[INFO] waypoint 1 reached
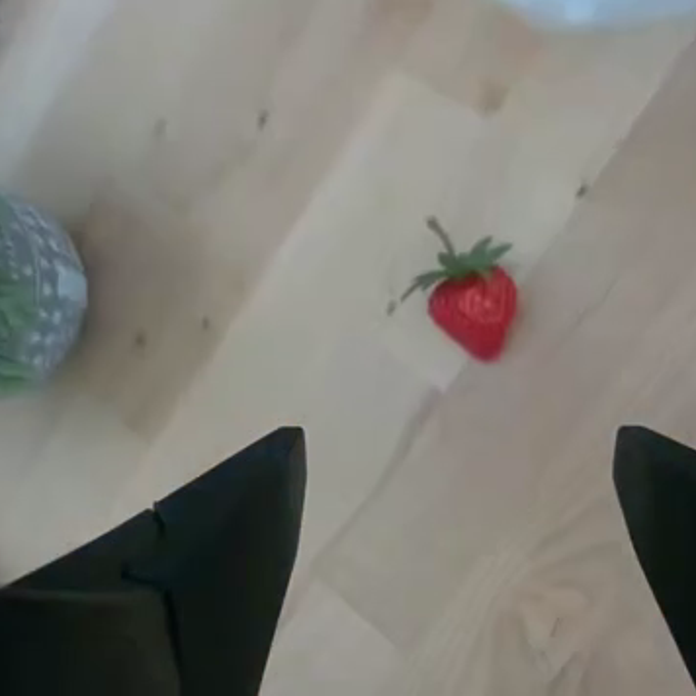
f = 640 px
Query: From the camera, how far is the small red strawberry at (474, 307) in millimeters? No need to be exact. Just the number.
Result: 219
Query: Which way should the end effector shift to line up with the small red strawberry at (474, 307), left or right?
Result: right
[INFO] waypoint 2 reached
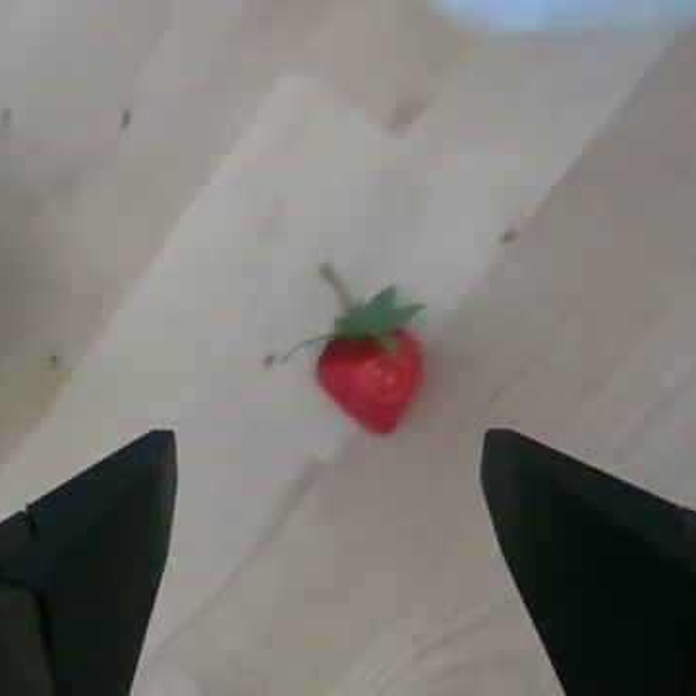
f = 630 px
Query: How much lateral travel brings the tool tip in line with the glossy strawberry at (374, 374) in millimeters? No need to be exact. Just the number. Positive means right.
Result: 17
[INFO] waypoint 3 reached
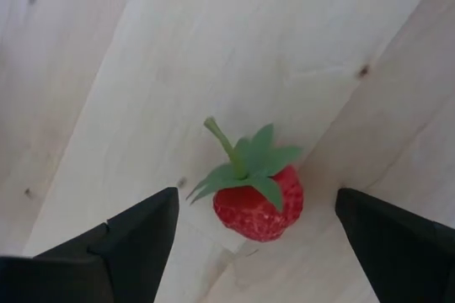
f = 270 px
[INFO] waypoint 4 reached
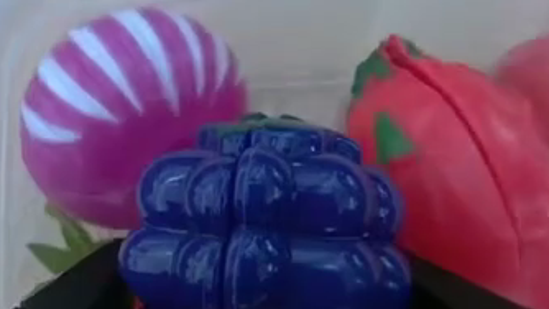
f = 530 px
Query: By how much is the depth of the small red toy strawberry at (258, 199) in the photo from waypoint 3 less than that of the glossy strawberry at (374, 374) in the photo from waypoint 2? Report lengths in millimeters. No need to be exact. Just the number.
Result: 88
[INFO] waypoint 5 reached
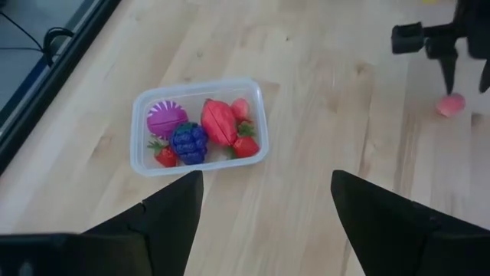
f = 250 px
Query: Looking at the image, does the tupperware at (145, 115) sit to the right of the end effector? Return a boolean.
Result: False
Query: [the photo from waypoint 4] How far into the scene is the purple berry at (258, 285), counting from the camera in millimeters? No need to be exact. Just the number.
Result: 76
